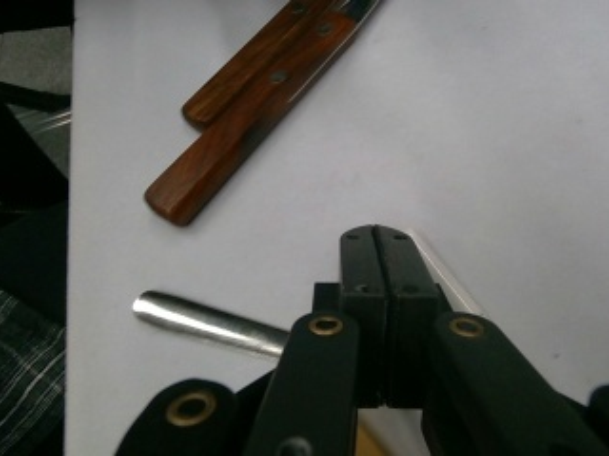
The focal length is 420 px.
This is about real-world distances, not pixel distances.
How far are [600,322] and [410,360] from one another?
0.209 ft

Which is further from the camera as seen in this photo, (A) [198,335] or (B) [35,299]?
(B) [35,299]

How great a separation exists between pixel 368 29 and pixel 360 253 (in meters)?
0.115

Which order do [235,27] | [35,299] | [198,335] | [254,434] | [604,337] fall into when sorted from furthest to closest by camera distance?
[35,299], [235,27], [198,335], [604,337], [254,434]

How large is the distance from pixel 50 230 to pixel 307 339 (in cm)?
23.5

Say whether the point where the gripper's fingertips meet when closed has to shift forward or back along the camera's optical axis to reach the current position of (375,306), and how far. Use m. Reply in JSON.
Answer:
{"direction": "back", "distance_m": 0.040}

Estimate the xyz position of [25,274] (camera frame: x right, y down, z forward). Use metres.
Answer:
(-0.146, 0.024, 0.226)

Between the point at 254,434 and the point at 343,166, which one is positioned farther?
the point at 343,166

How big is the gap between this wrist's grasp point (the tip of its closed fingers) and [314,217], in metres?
0.026

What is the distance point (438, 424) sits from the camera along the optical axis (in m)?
0.067

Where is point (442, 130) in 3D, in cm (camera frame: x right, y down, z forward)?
(4.6, -3.3, 13.6)

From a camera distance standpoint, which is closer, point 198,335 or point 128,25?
point 198,335

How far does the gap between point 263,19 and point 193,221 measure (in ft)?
0.319

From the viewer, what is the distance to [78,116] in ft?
0.578

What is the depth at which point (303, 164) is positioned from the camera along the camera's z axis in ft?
0.465

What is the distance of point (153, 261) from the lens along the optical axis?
0.138m

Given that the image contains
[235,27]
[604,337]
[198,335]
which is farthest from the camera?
[235,27]

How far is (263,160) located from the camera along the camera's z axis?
0.146m

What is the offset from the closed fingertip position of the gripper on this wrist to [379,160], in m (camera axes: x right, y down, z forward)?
(0.009, -0.029, 0.024)

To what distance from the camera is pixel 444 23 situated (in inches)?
6.14

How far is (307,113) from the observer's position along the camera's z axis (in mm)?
151

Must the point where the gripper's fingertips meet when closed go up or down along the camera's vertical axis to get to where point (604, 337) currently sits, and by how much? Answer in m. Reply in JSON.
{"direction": "down", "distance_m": 0.021}

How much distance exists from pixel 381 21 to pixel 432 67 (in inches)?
1.29

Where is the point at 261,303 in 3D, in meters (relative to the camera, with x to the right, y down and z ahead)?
(-0.012, 0.022, 0.124)

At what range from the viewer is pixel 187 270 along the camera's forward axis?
13.4cm

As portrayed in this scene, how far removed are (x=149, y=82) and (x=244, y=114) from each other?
0.060 m

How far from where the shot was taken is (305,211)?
5.26 inches
